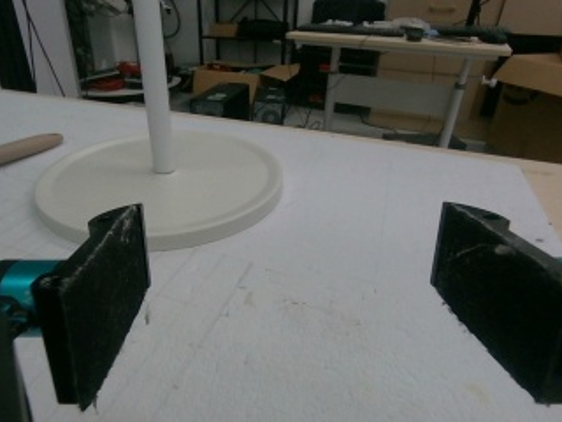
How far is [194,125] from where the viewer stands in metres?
0.48

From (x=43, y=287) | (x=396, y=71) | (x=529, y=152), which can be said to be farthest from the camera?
(x=396, y=71)

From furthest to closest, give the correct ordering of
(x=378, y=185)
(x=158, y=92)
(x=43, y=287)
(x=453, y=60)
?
(x=453, y=60) → (x=378, y=185) → (x=158, y=92) → (x=43, y=287)

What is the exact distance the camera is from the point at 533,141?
207.8cm

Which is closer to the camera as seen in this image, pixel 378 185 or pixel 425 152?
pixel 378 185

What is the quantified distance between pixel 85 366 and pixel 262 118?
6.089 ft

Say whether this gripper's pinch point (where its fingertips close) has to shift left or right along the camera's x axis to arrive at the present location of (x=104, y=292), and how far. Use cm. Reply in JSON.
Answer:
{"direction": "left", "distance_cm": 3.6}

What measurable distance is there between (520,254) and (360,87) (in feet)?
6.80

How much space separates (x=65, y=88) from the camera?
2.26 metres

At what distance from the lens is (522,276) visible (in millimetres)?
75

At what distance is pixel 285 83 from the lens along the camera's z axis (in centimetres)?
263.1

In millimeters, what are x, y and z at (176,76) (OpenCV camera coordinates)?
(-923, -1183, 3290)

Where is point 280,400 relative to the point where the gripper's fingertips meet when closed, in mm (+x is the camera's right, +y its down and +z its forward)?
(0, 75, 51)

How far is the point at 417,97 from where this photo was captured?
6.451 feet

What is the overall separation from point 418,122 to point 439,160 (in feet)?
7.37

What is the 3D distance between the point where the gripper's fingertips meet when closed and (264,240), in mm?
155

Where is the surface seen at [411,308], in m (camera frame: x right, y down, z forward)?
(0.072, 0.054, 0.219)

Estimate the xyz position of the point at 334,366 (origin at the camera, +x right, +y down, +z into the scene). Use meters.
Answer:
(0.025, 0.073, 0.181)

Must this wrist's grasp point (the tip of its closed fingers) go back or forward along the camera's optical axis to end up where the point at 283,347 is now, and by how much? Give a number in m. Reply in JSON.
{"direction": "forward", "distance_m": 0.076}

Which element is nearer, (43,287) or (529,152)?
(43,287)

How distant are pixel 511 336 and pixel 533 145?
239.3 cm

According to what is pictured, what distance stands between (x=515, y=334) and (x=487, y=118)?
2.73 m

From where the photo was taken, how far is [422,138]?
93.33 inches

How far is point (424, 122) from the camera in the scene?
96.64 inches

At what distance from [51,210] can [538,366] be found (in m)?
0.29

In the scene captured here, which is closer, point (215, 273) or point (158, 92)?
point (215, 273)

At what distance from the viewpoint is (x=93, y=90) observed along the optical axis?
274.5 cm
